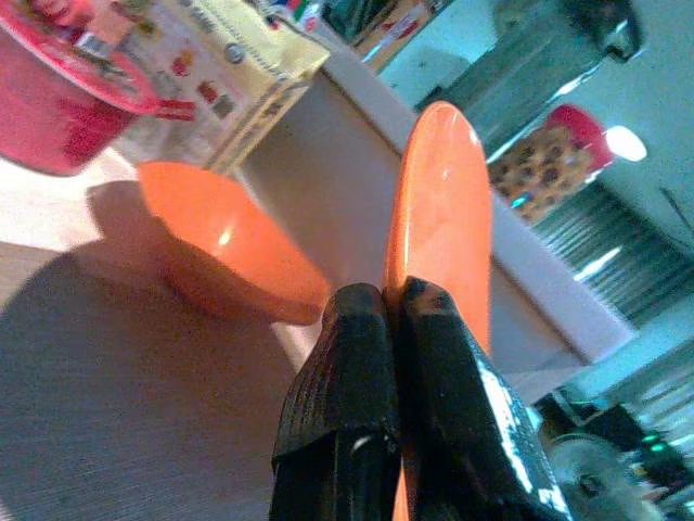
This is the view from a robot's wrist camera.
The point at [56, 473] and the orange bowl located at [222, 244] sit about 25.8 cm from each other.
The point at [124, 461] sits 21.5 cm from the camera.
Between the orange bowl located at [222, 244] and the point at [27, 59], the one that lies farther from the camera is the orange bowl located at [222, 244].
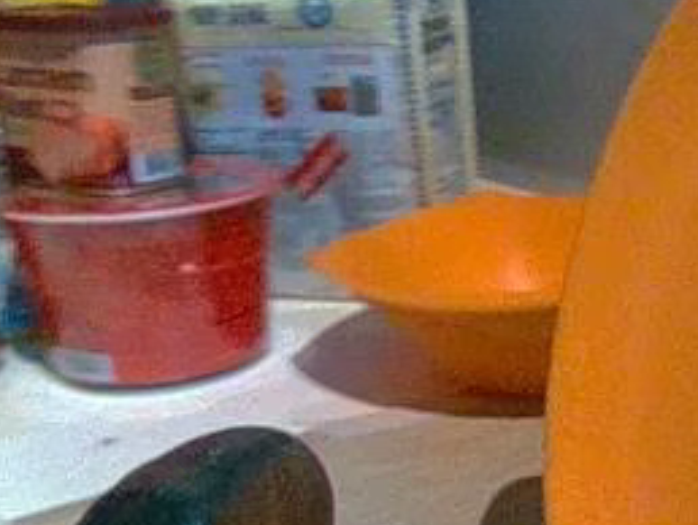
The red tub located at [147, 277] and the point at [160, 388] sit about 5.5 cm from each other.
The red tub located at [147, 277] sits 49.5 cm from the camera.
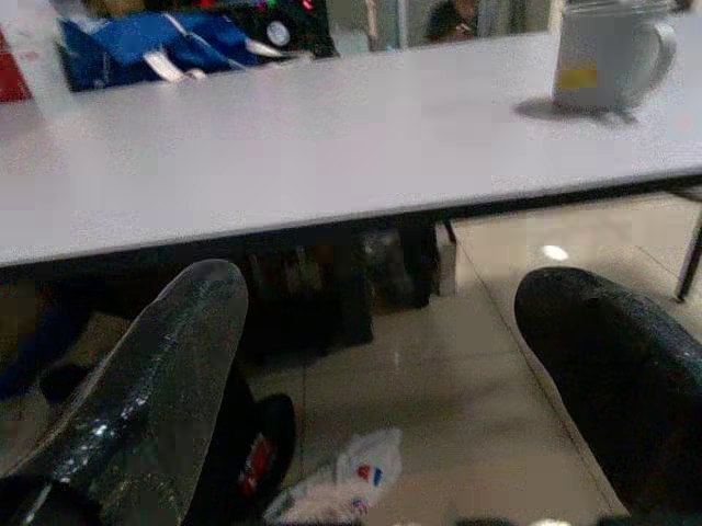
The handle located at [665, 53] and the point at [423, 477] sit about 78.4 cm from each other.
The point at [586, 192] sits 26.4 cm from the camera.
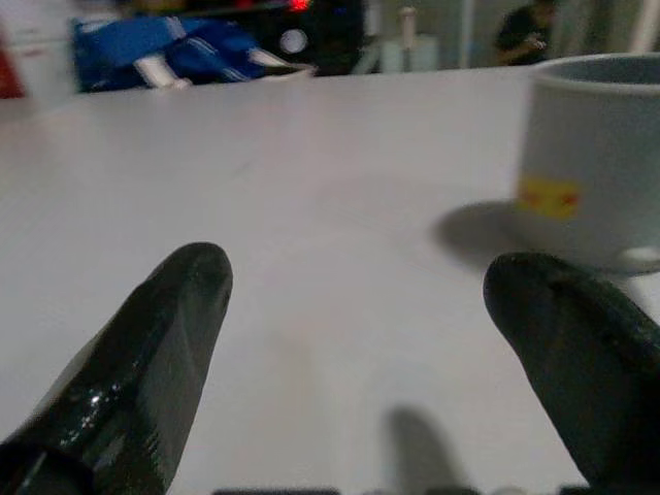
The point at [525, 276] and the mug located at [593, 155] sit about 11.5 cm from each other.
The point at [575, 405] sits 7.5 cm from the camera.
